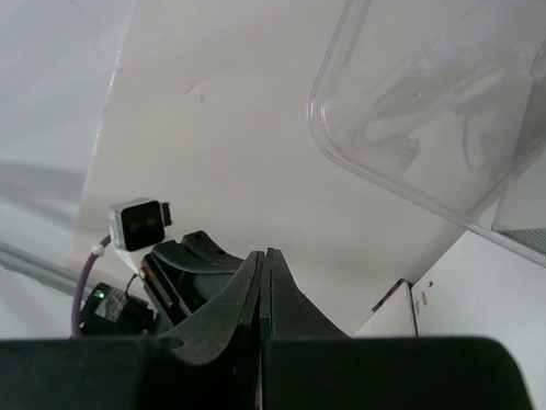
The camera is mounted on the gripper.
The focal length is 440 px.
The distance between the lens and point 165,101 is 60.7 centimeters.
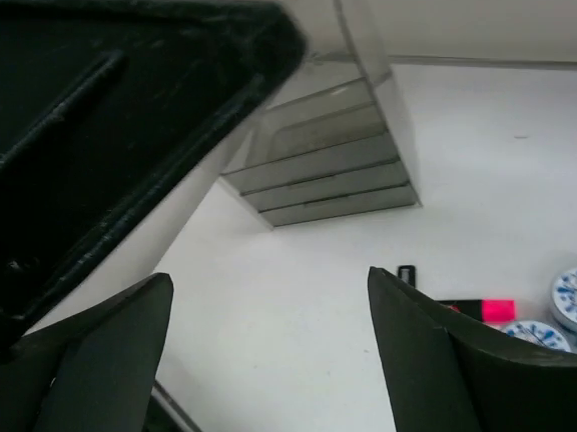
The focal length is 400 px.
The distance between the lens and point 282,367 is 53.7 centimeters.
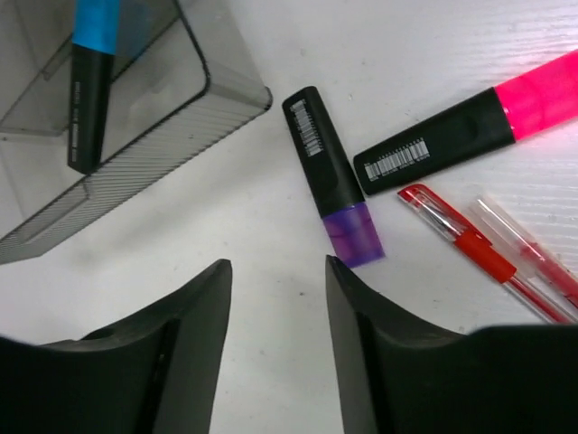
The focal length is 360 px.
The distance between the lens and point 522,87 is 15.0 centimeters.
